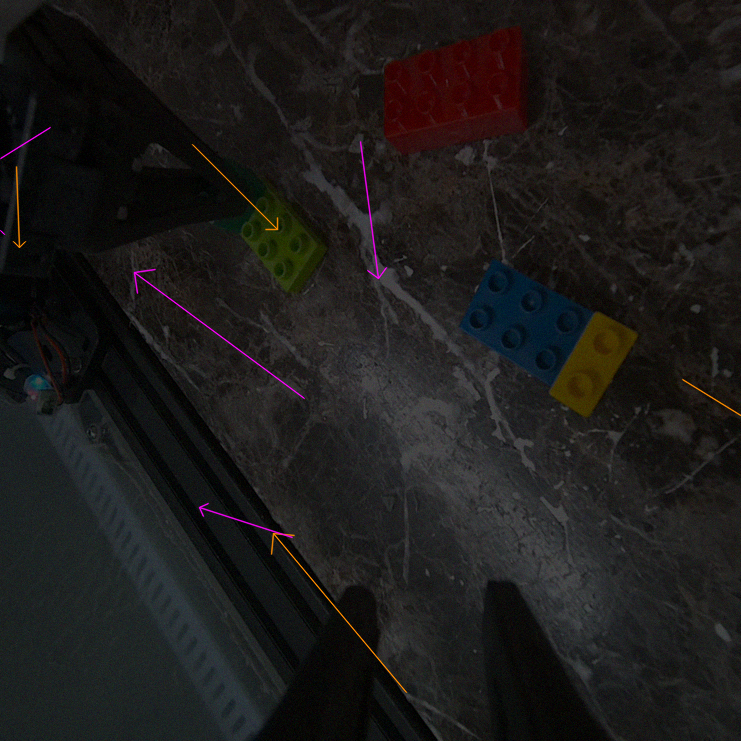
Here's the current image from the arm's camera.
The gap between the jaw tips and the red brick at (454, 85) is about 18.3 cm.
